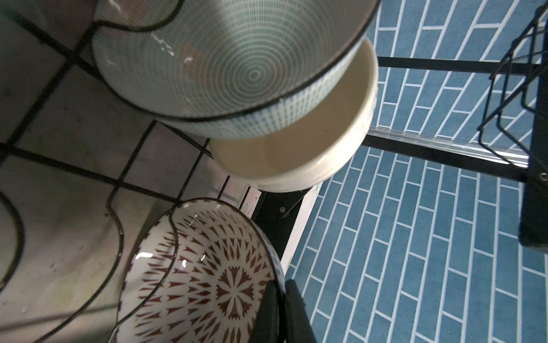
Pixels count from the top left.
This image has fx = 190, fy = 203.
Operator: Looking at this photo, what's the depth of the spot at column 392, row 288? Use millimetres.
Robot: The estimated depth of the spot at column 392, row 288 from the camera is 467 mm.
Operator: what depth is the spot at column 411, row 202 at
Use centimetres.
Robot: In this image, the depth of the spot at column 411, row 202 is roughly 54.3 cm.
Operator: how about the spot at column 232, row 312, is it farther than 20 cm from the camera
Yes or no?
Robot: No.
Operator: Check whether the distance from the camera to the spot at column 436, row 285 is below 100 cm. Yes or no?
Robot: Yes.
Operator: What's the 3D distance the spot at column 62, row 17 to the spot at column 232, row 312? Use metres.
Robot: The distance from the spot at column 62, row 17 to the spot at column 232, row 312 is 0.166 m.
